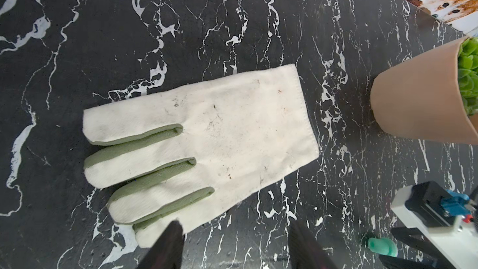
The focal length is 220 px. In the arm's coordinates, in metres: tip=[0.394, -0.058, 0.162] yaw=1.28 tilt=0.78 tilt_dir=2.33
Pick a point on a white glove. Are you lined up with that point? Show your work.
White glove: at (209, 140)
Spot straight below the gripper: (176, 187)
Offset right in the picture ≈ 0.032 m
Offset up in the picture ≈ 0.043 m
Picture right, in the arm's axes = (cos(yaw), sin(yaw)) = (cos(1.28), sin(1.28)) = (0.287, 0.958)
Picture up, in the arm's axes = (-sin(yaw), cos(yaw)) = (-0.958, 0.287)
Move = offset right × picture right + offset up × picture up = 0.032 × (0.287, 0.958) + 0.043 × (-0.958, 0.287) = (-0.032, 0.043) m
Target = tip + move = (0.394, -0.058) + (-0.032, 0.043) = (0.362, -0.015) m
Distance to move = √((-0.032)² + 0.043²) = 0.054 m
Lined up (within 0.02 m)? 0.054 ≥ 0.02, so no
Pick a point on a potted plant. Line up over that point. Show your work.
Potted plant: at (436, 97)
Spot straight below the gripper: (176, 187)
Offset right in the picture ≈ 0.301 m
Offset up in the picture ≈ 0.095 m
Picture right, in the arm's axes = (cos(yaw), sin(yaw)) = (cos(1.28), sin(1.28)) = (0.287, 0.958)
Picture up, in the arm's axes = (-sin(yaw), cos(yaw)) = (-0.958, 0.287)
Move = offset right × picture right + offset up × picture up = 0.301 × (0.287, 0.958) + 0.095 × (-0.958, 0.287) = (-0.005, 0.316) m
Target = tip + move = (0.394, -0.058) + (-0.005, 0.316) = (0.389, 0.258) m
Distance to move = √((-0.005)² + 0.316²) = 0.316 m
Lined up to begin with (within 0.02 m)? 0.316 ≥ 0.02, so no
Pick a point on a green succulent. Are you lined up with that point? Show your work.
Green succulent: at (475, 76)
Spot straight below the gripper: (176, 187)
Offset right in the picture ≈ 0.341 m
Offset up in the picture ≈ 0.119 m
Picture right, in the arm's axes = (cos(yaw), sin(yaw)) = (cos(1.28), sin(1.28)) = (0.287, 0.958)
Picture up, in the arm's axes = (-sin(yaw), cos(yaw)) = (-0.958, 0.287)
Move = offset right × picture right + offset up × picture up = 0.341 × (0.287, 0.958) + 0.119 × (-0.958, 0.287) = (-0.016, 0.361) m
Target = tip + move = (0.394, -0.058) + (-0.016, 0.361) = (0.378, 0.303) m
Distance to move = √((-0.016)² + 0.361²) = 0.361 m
Lined up (within 0.02 m)? 0.361 ≥ 0.02, so no
